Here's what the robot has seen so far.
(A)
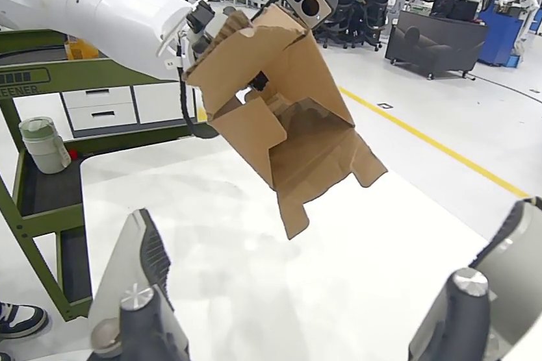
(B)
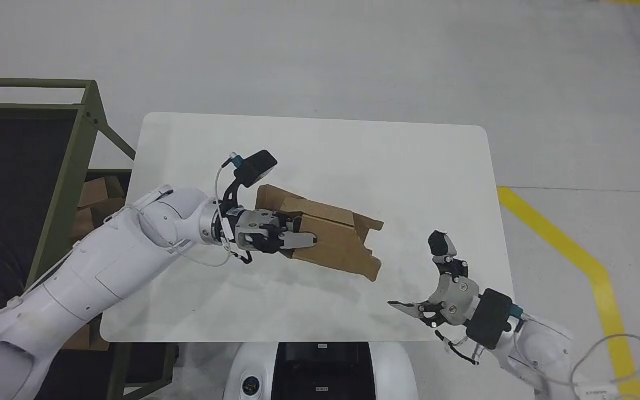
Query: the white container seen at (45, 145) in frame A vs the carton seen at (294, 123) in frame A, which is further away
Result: white container
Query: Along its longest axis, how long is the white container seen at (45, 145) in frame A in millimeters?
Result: 148
